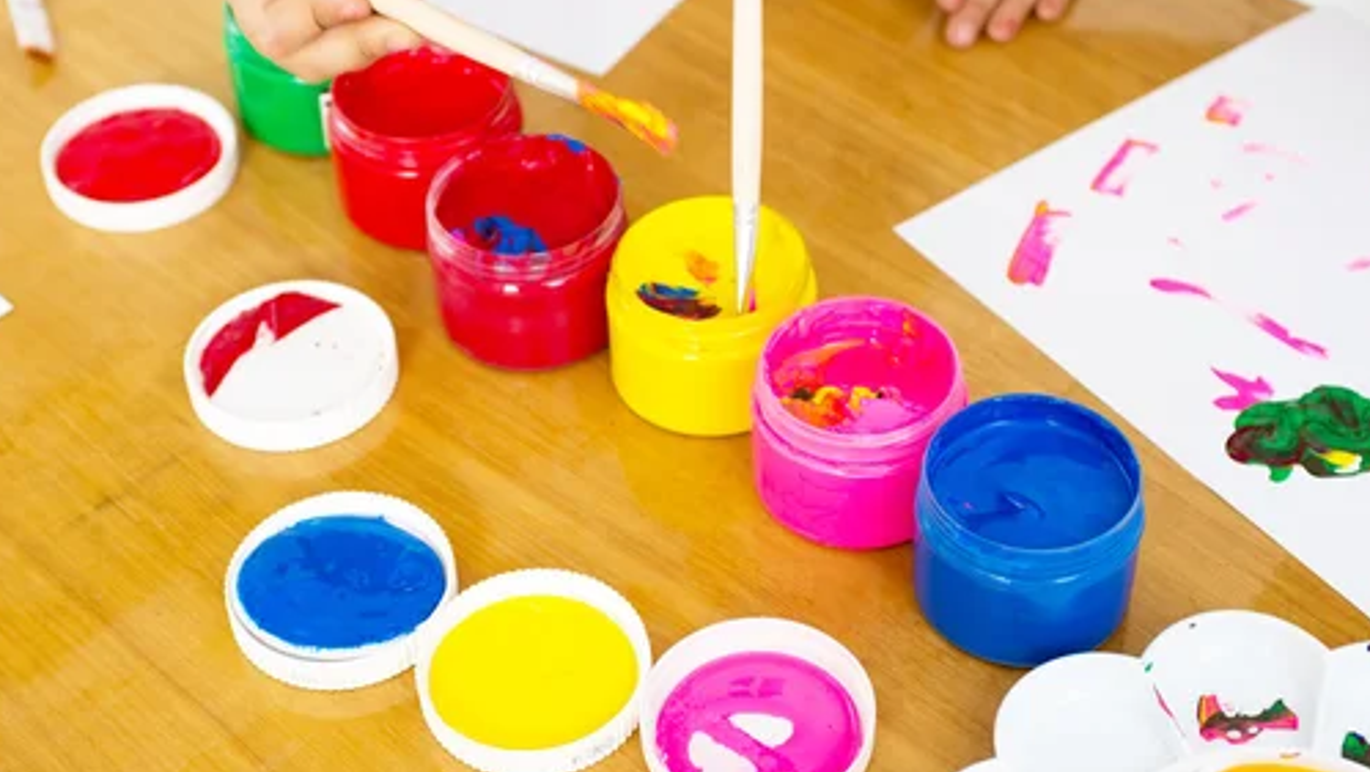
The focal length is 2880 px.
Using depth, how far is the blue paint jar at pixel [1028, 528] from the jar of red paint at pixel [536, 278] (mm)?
138 millimeters
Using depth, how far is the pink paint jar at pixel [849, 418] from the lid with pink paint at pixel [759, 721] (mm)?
77 millimeters
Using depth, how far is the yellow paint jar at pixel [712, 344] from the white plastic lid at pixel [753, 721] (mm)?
96 millimeters
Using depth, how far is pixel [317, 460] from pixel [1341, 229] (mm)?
270 millimeters
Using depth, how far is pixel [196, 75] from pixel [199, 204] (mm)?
57 millimeters
